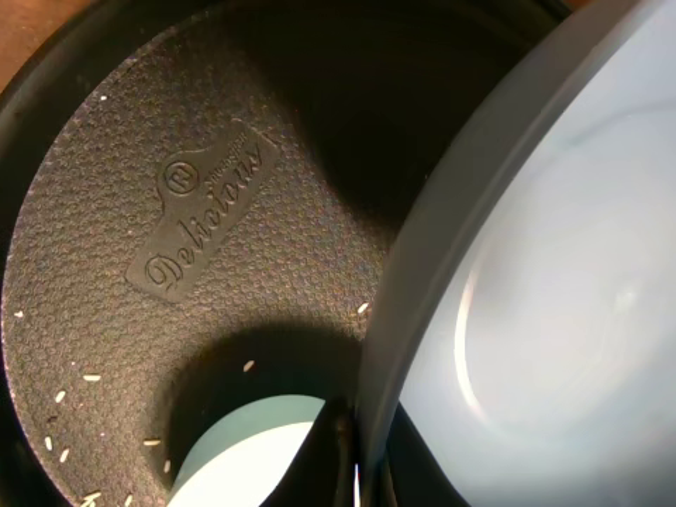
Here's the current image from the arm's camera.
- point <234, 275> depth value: 21.3 cm
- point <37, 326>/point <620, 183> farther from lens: Point <37, 326>
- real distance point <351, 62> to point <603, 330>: 15.1 cm
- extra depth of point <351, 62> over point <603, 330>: 7.4 cm
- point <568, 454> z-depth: 14.7 cm
